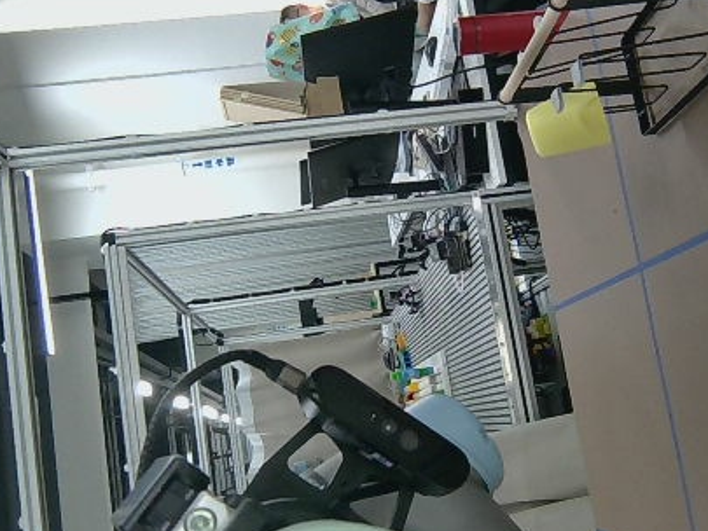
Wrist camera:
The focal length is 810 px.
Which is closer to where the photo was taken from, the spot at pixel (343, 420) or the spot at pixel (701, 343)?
the spot at pixel (343, 420)

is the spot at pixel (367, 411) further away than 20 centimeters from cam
yes

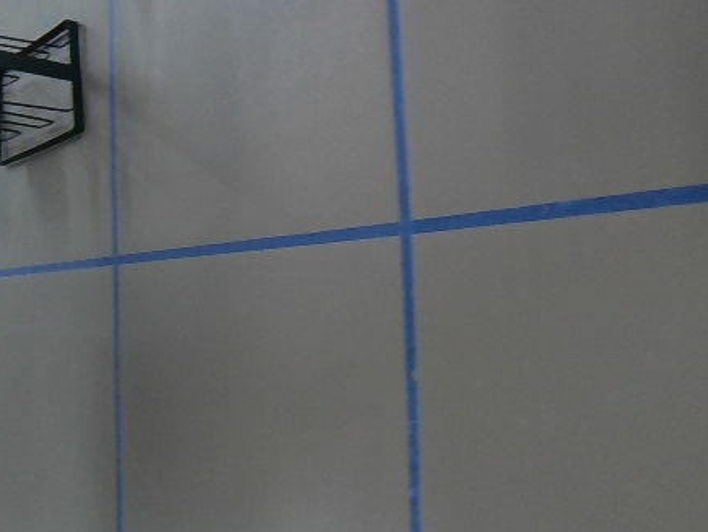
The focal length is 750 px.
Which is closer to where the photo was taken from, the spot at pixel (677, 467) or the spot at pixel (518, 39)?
the spot at pixel (677, 467)

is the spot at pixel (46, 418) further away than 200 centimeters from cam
no

